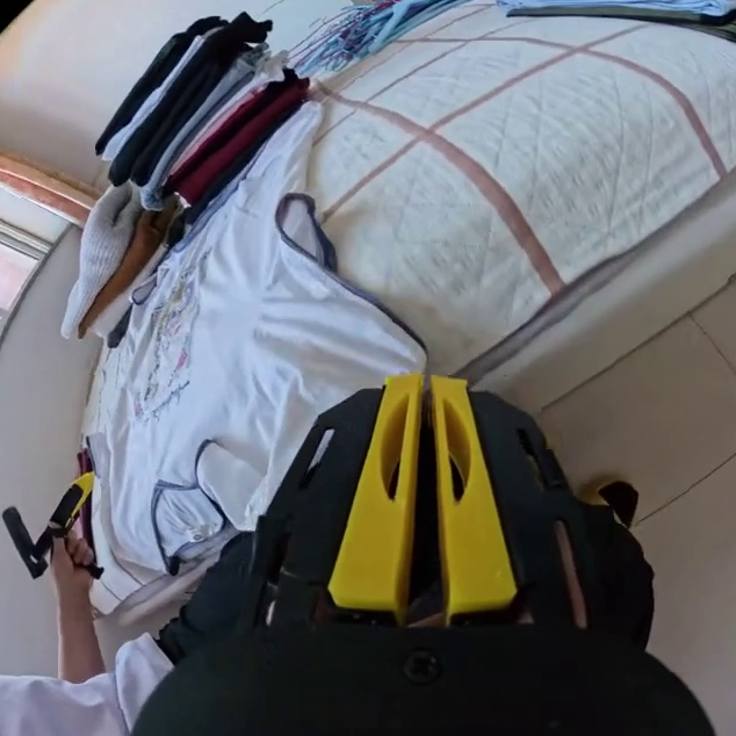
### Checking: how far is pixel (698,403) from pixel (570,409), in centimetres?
27.0

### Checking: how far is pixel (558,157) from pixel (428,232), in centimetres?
10.0

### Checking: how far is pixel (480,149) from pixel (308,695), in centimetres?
26.8

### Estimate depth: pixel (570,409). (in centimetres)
56.7

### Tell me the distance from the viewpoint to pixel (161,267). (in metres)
0.607

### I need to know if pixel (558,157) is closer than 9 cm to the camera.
No.

